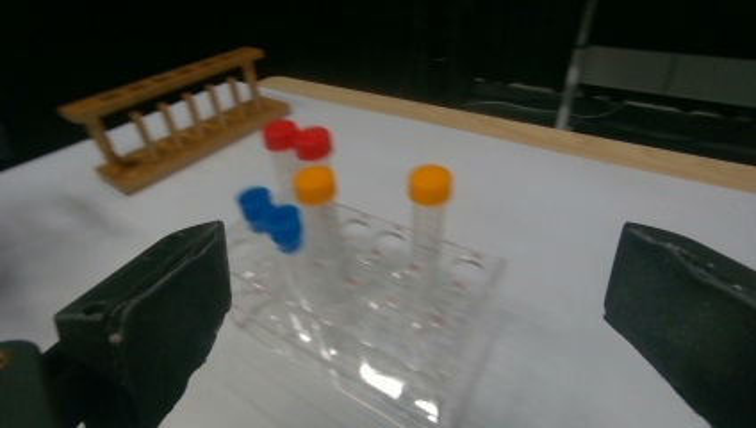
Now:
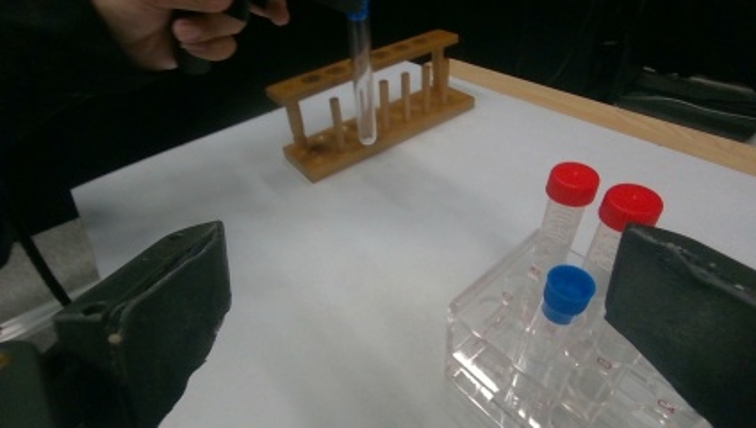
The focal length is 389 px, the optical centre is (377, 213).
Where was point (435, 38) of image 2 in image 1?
[242, 54]
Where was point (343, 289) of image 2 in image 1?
hidden
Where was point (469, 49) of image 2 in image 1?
[319, 71]
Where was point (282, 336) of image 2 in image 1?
hidden
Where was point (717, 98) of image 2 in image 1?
[531, 99]
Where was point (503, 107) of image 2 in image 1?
[316, 111]
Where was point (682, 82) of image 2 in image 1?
[505, 89]
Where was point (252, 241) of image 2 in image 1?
[55, 257]
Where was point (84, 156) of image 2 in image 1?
out of view
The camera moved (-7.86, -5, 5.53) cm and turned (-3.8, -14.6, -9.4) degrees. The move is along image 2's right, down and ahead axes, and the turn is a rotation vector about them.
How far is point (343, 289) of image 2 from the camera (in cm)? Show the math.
Match in image 1: hidden, so can't triangulate
Depth by eye ~ 29.4 cm
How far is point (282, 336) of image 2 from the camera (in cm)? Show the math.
Match in image 1: hidden, so can't triangulate
Depth by eye ~ 26.7 cm
